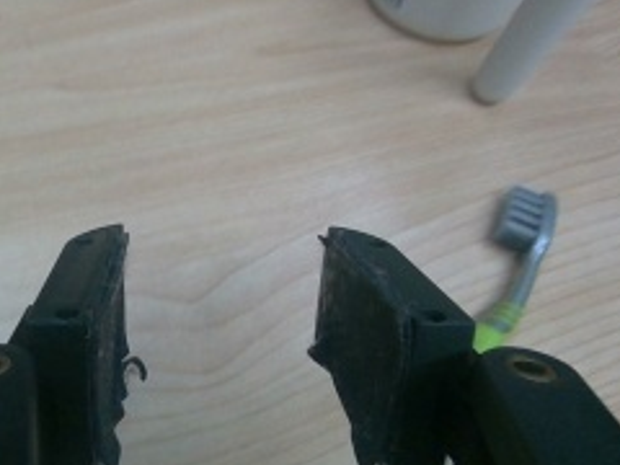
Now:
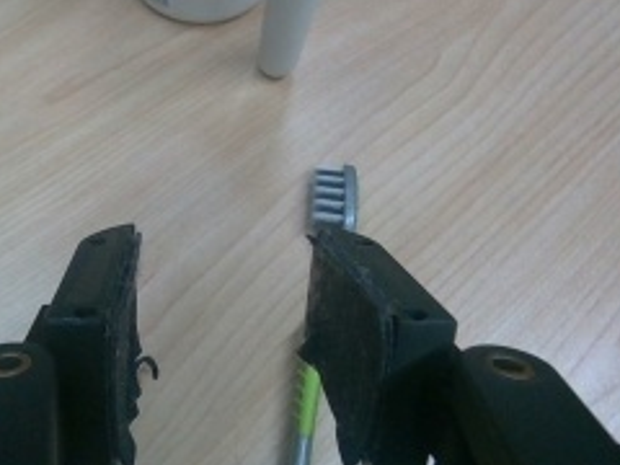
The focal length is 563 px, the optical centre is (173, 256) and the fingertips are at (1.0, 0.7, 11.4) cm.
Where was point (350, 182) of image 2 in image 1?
[549, 207]
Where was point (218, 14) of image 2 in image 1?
[445, 31]
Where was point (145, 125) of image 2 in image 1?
[347, 100]
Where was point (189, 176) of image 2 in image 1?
[380, 155]
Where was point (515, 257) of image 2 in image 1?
out of view
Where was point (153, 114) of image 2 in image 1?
[356, 95]
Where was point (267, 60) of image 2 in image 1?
[484, 82]
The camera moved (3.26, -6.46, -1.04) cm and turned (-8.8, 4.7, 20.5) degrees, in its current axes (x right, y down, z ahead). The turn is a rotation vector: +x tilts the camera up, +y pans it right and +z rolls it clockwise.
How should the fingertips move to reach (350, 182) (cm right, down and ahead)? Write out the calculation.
Same point in image 1: (549, 207)
Lens distortion: small
Without the rotation = (549, 207) rotated by (8.8, -4.7, -20.5) degrees = (445, 3)
Disparity in y = 3 − 182 = -179 px
Pixels from centre = 3 − 256 = -253 px
Depth = (focal length × move down − pixels from centre × move ahead) / disparity = (563 × (-6.46) − (-253) × (-1.04)) / (-179) = (-3636.98 − 263.12) / (-179) = -3900.1 / (-179) = 21.8 cm
Right of the camera = (x − centre x) × depth / focal length = (350 − 173) × 21.8 / 563 = 6.9 cm
Down from the camera = (y − centre y) × depth / focal length = (182 − 256) × 21.8 / 563 = -2.9 cm
Offset = (right, down, depth) − fingertips = (6.9, -2.9, 21.8) − (1.0, 0.7, 11.4) = (5.9, -3.6, 10.4) cm
Would closing now pinch that exact spot? no
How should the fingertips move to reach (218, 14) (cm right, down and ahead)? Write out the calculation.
Same point in image 1: (445, 31)
Lens distortion: small
Without the rotation = (445, 31) rotated by (8.8, -4.7, -20.5) degrees = (296, -147)
Disparity in y = -147 − 14 = -161 px
Pixels from centre = -147 − 256 = -403 px
Depth = (focal length × move down − pixels from centre × move ahead) / disparity = (563 × (-6.46) − (-403) × (-1.04)) / (-161) = (-3636.98 − 419.12) / (-161) = -4056.1 / (-161) = 25.2 cm
Right of the camera = (x − centre x) × depth / focal length = (218 − 173) × 25.2 / 563 = 2.0 cm
Down from the camera = (y − centre y) × depth / focal length = (14 − 256) × 25.2 / 563 = -10.8 cm
Offset = (right, down, depth) − fingertips = (2.0, -10.8, 25.2) − (1.0, 0.7, 11.4) = (1.0, -11.5, 13.8) cm
Would closing now pinch that exact spot? no
